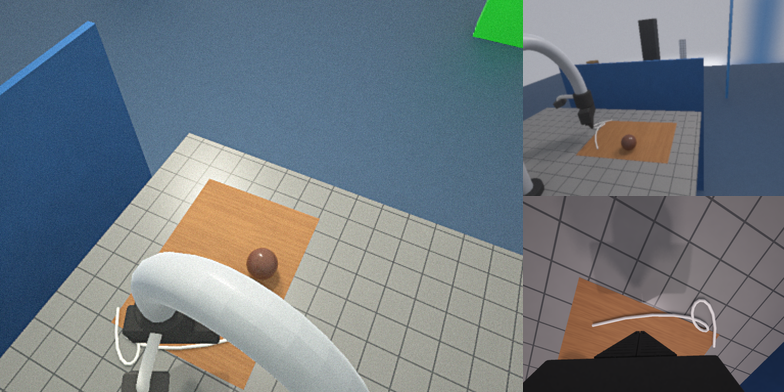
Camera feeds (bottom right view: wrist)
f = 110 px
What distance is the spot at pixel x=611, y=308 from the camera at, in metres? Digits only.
0.177
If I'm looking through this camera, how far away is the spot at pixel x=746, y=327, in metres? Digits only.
0.199
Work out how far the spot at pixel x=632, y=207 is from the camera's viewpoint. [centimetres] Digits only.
13.7
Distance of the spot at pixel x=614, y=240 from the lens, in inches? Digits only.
5.8
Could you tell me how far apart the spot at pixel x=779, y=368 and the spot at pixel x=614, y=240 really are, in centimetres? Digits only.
56.0
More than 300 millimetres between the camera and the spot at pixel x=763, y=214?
No
